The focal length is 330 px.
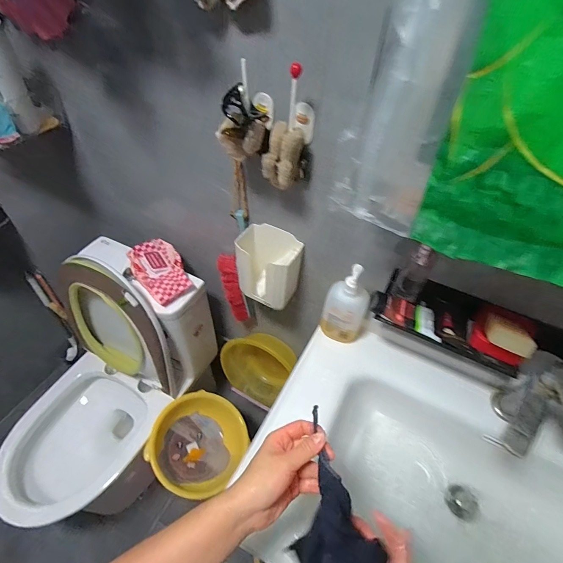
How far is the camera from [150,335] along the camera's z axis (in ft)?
2.883

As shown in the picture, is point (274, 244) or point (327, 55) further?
point (274, 244)

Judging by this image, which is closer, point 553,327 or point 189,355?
point 553,327

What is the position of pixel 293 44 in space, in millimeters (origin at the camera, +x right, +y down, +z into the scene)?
(18, -342, 469)

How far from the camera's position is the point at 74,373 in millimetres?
1051

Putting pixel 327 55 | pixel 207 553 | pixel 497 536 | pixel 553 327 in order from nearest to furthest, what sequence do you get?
1. pixel 207 553
2. pixel 327 55
3. pixel 553 327
4. pixel 497 536

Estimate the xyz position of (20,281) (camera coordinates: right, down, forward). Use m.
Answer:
(-0.898, -0.001, 1.120)

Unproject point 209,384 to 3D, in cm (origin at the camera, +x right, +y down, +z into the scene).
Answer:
(-28.8, 41.0, 130.3)

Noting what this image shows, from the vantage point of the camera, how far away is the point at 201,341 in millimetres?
1039

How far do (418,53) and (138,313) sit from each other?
78.2 cm

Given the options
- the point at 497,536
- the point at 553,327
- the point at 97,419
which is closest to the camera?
the point at 553,327

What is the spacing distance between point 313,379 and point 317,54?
0.565 meters

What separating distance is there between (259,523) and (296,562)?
0.211 meters

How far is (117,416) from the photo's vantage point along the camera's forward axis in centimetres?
115.2

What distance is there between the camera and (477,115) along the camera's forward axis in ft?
0.970

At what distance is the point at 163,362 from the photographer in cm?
92.0

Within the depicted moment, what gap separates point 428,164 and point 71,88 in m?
0.900

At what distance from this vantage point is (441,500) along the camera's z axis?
0.655 m

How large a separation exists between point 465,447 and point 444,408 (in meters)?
0.083

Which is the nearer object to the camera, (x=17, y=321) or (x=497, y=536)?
(x=497, y=536)

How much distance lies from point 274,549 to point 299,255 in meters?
0.509

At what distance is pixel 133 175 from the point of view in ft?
3.402

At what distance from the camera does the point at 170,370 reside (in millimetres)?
952
